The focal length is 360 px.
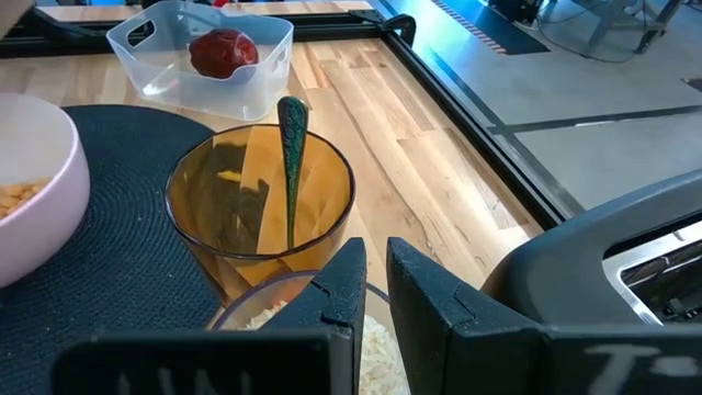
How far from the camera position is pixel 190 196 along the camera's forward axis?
0.603 feet

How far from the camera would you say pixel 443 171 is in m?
0.43

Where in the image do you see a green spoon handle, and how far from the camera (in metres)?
(292, 143), 0.200 metres

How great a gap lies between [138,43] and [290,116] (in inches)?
17.43

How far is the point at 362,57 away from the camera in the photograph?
61.0 cm

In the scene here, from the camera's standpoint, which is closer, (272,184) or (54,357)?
(272,184)

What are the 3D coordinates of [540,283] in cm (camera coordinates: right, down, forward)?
(7.8, 3.6, 14.5)

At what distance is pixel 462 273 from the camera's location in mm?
335

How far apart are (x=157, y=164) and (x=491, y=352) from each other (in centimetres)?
41.5

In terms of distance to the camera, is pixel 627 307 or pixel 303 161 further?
pixel 303 161

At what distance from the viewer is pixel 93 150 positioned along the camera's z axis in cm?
39.5

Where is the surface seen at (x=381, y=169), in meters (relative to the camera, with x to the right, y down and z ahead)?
(0.038, -0.031, 0.421)

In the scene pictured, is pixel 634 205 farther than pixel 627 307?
Yes

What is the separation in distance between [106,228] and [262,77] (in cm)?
23.3

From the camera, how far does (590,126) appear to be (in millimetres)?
2106

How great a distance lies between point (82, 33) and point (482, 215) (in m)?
0.60

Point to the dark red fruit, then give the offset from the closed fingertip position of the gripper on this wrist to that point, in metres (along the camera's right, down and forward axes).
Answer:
[223, 52], offset (-0.170, -0.201, 0.345)

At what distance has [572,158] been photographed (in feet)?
6.19

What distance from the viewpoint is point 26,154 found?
32.4 cm
